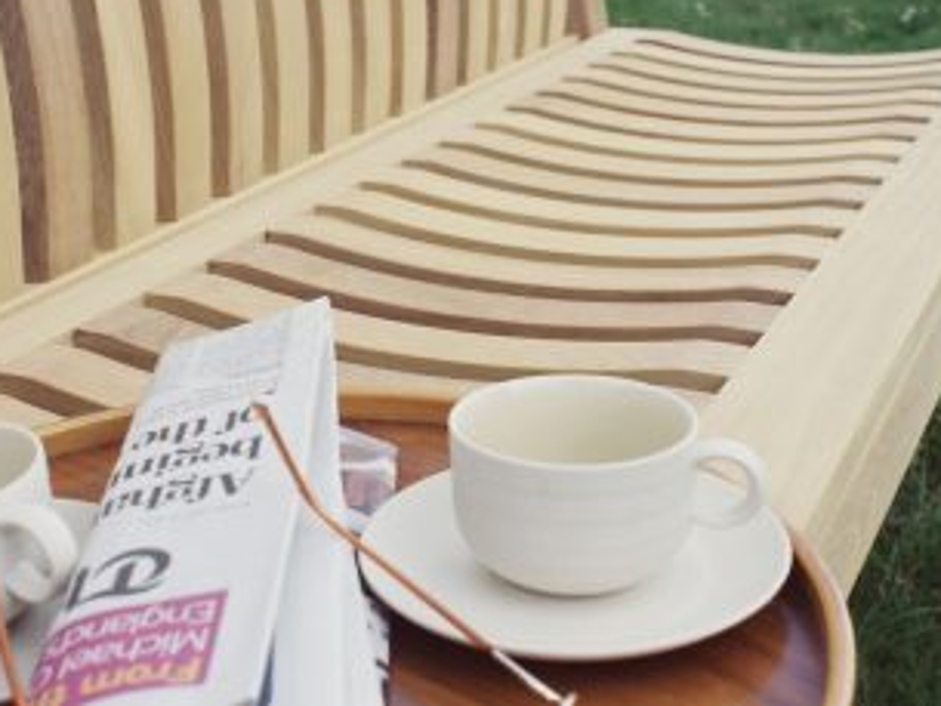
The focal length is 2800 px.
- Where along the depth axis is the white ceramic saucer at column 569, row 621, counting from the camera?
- 43.6 inches
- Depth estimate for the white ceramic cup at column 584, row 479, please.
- 43.1 inches
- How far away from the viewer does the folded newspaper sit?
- 41.5 inches
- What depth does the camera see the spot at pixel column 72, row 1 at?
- 68.5 inches
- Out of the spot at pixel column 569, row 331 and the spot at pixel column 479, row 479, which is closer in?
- the spot at pixel column 479, row 479
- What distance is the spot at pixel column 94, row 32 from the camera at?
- 67.9 inches
